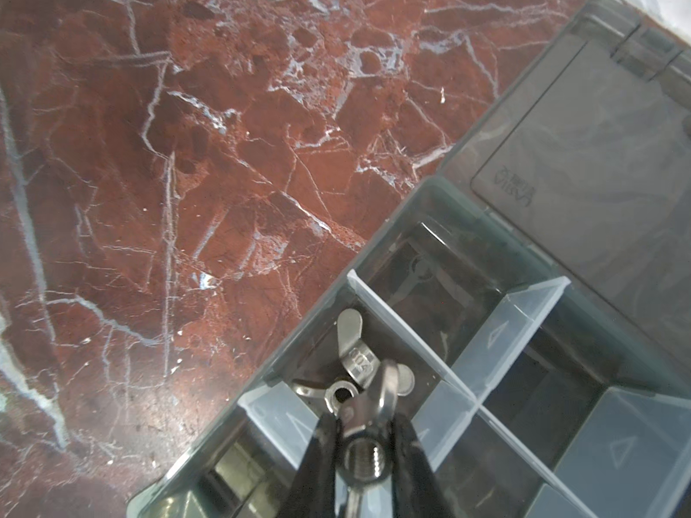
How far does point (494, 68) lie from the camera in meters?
0.211

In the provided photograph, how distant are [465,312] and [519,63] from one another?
179 millimetres

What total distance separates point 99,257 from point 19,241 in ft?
0.192

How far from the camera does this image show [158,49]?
234 mm

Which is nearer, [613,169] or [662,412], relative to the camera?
[662,412]

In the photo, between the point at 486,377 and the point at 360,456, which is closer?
the point at 360,456

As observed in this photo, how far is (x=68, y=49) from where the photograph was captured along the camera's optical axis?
239mm

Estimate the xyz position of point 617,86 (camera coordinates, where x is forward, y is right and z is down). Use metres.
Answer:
(0.198, 0.194, -0.115)

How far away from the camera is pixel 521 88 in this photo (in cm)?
19.1

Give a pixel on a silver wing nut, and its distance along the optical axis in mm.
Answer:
(385, 390), 82 mm

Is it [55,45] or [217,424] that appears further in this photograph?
[55,45]

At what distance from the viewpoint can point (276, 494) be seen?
162mm

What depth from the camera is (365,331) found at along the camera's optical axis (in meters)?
0.175

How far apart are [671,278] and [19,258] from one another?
16.52 inches

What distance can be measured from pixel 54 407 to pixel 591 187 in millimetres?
359

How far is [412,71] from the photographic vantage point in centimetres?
21.5

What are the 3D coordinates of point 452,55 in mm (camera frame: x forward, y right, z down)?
(215, 81, -142)

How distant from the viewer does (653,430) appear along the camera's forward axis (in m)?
0.123
